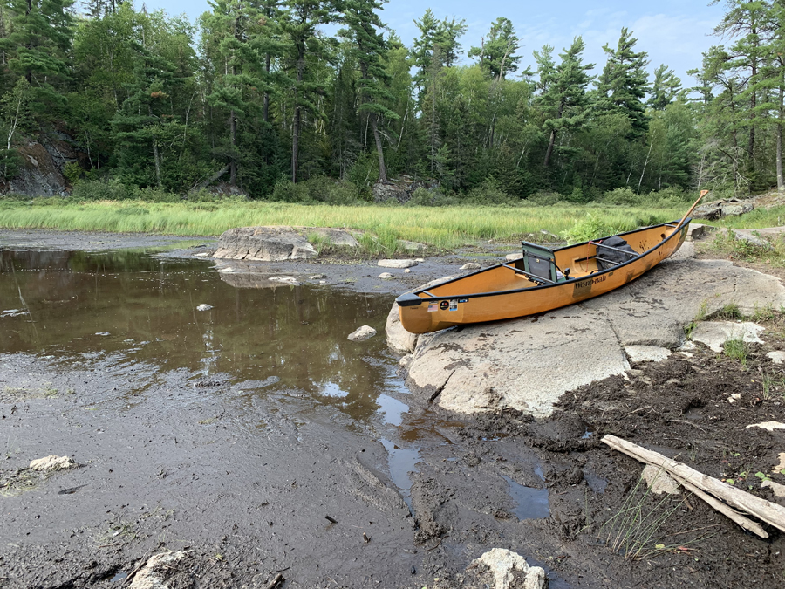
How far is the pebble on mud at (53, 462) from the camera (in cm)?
353.5
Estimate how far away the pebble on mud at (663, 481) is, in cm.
319.7
